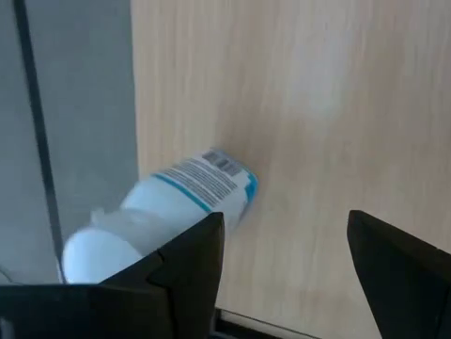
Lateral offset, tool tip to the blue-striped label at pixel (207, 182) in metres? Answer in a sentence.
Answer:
The arm's lateral step to align the jaws with the blue-striped label at pixel (207, 182) is 0.031 m left.
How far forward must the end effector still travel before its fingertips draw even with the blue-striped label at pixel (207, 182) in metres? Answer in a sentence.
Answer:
Along the tool axis, the blue-striped label at pixel (207, 182) sits beyond the tool tip by 0.022 m.
